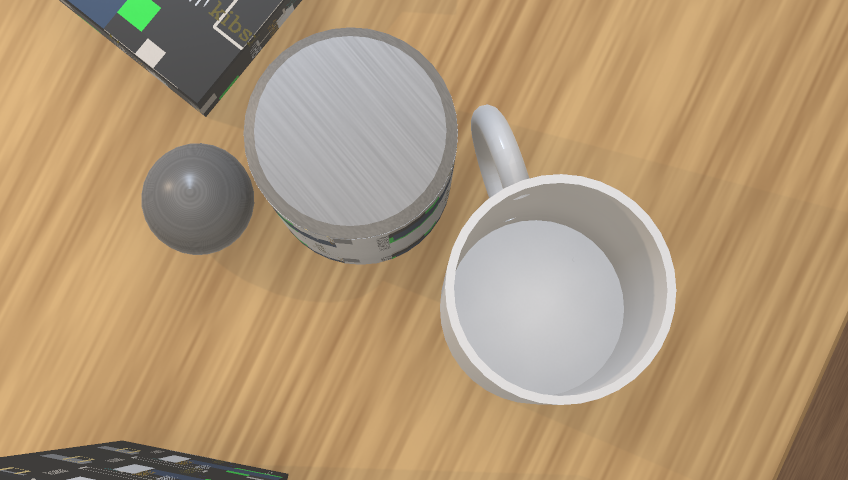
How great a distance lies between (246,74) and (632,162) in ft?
0.539

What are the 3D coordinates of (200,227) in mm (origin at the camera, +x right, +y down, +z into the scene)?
(-86, -5, 603)

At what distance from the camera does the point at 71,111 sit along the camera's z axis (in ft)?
2.123

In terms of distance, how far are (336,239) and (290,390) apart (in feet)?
0.380

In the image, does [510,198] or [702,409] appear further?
[702,409]

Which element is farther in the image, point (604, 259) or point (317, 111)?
point (604, 259)

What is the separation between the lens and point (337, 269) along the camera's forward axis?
641mm

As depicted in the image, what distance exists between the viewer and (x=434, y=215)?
59.3cm

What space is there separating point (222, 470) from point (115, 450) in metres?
0.039

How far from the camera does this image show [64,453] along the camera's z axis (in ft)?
1.662

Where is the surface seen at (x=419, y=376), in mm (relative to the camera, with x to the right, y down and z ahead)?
(-2, 56, 637)

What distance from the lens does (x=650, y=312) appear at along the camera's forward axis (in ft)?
1.839

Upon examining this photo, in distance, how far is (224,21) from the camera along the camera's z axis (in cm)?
62.5

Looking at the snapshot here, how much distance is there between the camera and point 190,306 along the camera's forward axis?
63.9 cm

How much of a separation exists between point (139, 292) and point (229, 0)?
124 millimetres

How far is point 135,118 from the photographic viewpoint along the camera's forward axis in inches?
25.48

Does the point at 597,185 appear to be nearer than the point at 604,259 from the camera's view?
Yes
